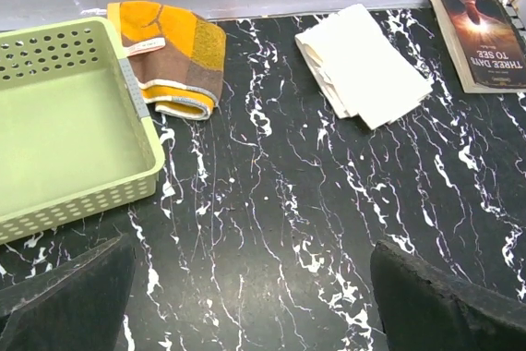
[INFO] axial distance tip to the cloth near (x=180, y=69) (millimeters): 367
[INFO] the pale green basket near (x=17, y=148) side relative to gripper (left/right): left
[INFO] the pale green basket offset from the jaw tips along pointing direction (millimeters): 258
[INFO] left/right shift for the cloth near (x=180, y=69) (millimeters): left 97
